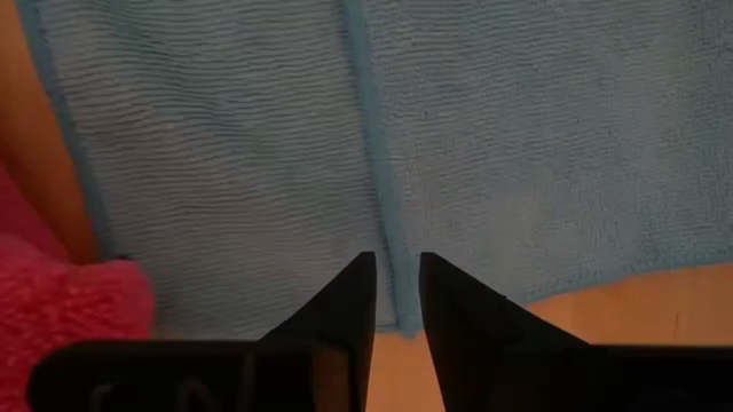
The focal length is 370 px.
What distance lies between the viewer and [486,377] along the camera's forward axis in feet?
0.206

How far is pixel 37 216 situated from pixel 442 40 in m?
0.136

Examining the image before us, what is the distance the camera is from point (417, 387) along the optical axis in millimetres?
138

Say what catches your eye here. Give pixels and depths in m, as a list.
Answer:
- hem (379, 172): 0.127 m

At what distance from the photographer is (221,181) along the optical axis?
0.118 meters

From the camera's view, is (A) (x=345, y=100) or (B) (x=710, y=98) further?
(B) (x=710, y=98)

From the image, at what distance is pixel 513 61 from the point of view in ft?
0.433

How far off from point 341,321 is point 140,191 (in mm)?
85

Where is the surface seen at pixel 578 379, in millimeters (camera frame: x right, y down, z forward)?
(23, 19, 40)

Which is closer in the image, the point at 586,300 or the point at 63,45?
the point at 63,45

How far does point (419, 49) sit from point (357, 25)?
0.87 inches

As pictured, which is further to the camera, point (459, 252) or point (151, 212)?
point (459, 252)

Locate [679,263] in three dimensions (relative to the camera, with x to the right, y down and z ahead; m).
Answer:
(0.132, 0.023, 0.156)

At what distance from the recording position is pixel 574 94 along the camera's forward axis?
0.454 ft

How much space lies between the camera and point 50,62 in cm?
10.5

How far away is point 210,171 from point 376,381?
0.307 feet

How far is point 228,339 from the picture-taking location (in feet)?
0.404

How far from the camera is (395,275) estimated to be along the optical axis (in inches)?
5.20
